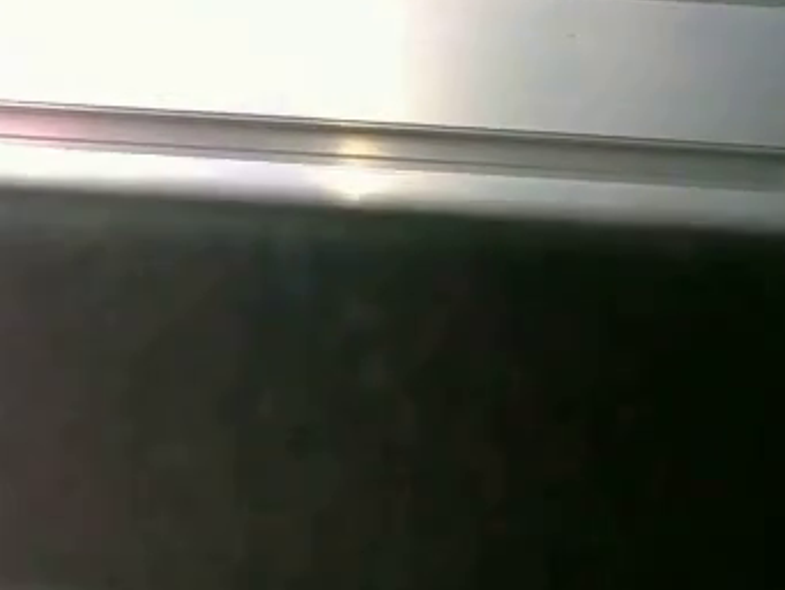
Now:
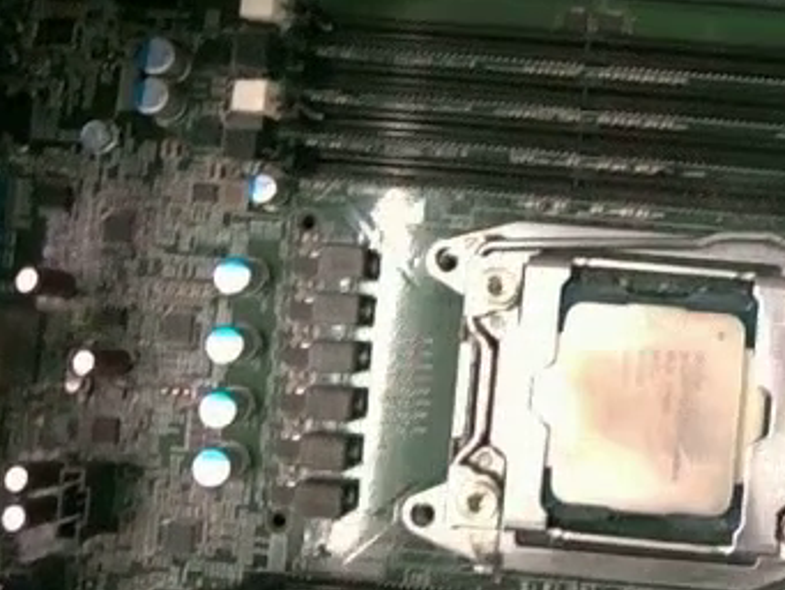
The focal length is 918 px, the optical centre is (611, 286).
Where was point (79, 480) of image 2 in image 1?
out of view
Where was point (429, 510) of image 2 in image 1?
out of view
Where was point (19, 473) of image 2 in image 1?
out of view
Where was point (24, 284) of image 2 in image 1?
out of view
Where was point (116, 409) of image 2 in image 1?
out of view
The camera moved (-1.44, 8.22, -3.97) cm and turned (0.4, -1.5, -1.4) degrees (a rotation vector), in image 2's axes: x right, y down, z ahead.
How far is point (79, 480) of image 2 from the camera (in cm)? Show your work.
Same point in image 1: out of view, so can't triangulate
Depth by eye: about 19.3 cm
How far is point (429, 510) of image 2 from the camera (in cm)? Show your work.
Same point in image 1: out of view, so can't triangulate
Depth by eye: about 19.9 cm
